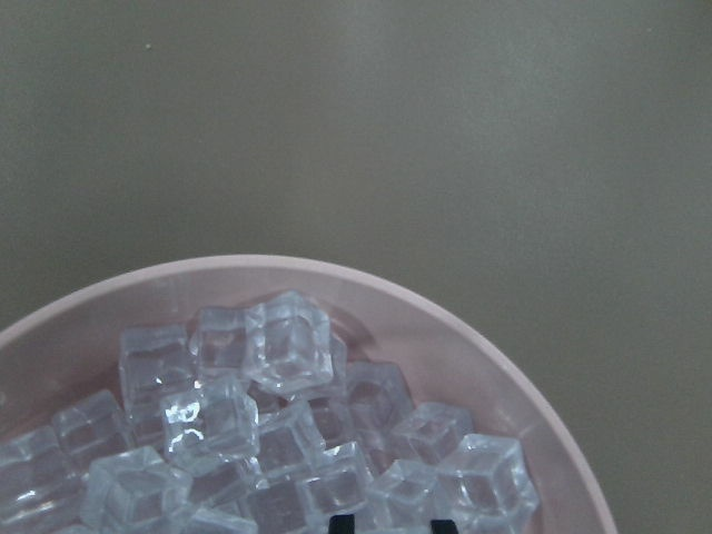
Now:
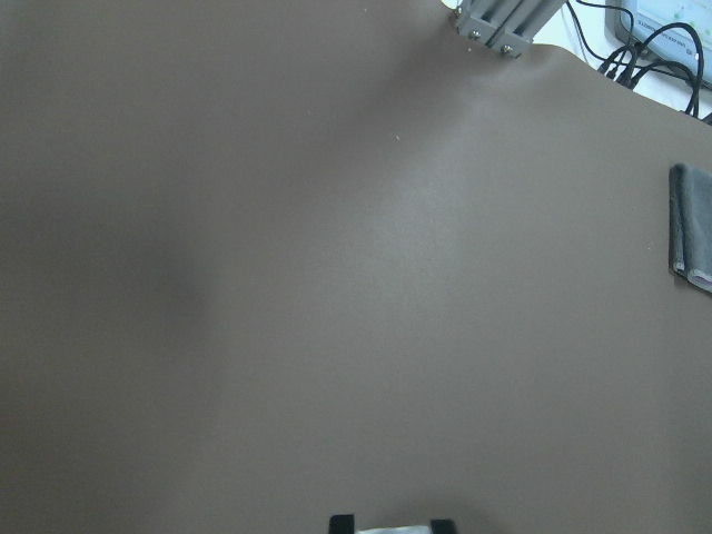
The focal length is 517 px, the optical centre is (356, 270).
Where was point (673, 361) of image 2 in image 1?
out of view
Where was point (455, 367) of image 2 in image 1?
out of view
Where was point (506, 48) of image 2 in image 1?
out of view
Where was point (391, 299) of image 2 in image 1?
out of view
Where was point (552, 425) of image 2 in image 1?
out of view
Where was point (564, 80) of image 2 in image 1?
out of view
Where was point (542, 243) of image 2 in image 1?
out of view
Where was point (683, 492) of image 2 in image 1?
out of view
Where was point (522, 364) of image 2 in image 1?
out of view
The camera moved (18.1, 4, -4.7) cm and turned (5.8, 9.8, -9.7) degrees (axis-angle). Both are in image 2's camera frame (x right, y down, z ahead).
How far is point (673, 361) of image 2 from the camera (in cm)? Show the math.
In image 1: out of view, so can't triangulate
Depth by eye ≈ 43.4 cm
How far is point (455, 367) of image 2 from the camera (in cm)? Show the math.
In image 1: out of view, so can't triangulate
Depth by eye ≈ 36.7 cm
